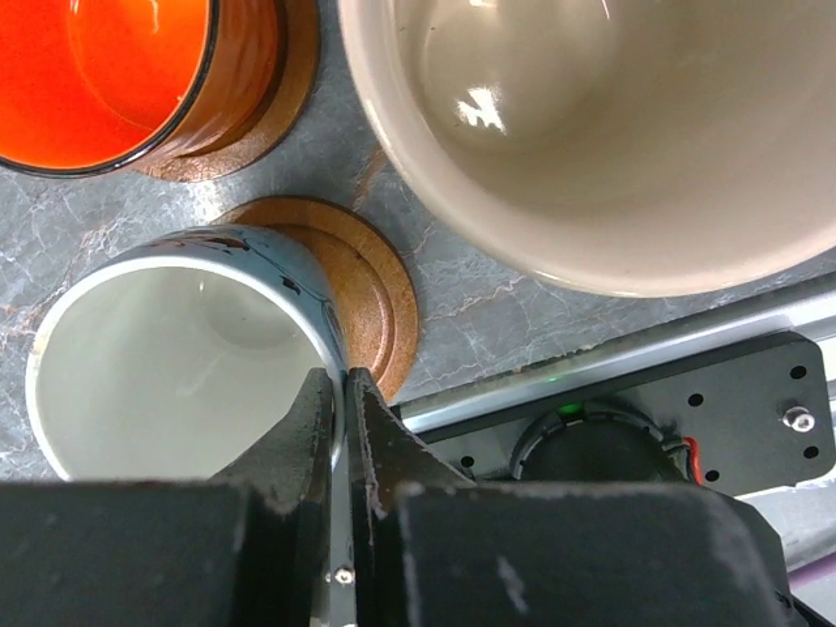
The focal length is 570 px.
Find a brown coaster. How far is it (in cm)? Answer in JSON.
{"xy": [359, 260], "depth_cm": 23.3}
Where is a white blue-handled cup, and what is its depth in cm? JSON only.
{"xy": [182, 340], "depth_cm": 19.3}
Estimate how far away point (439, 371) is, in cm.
25.5
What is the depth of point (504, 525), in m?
0.032
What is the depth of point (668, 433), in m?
0.245
